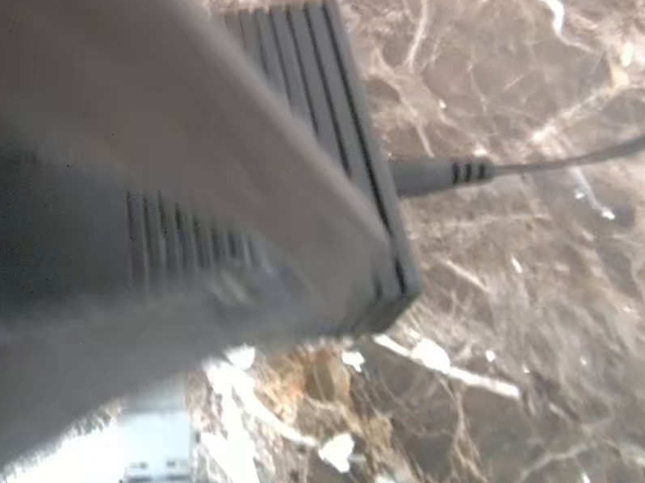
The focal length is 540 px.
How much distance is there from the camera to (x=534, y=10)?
227 millimetres

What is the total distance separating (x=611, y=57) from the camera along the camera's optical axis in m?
0.222

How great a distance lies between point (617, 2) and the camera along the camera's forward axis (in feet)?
0.754

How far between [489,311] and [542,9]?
0.111 metres

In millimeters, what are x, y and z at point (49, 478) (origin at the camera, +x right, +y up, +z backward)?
(-86, -71, -160)

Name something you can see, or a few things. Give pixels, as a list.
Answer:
- switch (326, 126)

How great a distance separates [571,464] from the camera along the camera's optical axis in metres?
0.179

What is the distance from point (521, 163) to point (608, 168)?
0.025 m

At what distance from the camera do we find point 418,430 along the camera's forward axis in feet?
0.579

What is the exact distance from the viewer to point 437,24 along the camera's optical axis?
0.222 m

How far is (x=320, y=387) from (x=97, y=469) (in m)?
0.074

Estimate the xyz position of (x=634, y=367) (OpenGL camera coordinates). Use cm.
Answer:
(8.2, -3.2, -18.9)

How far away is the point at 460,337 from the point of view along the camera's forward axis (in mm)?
186

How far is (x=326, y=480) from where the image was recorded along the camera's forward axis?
0.556 feet
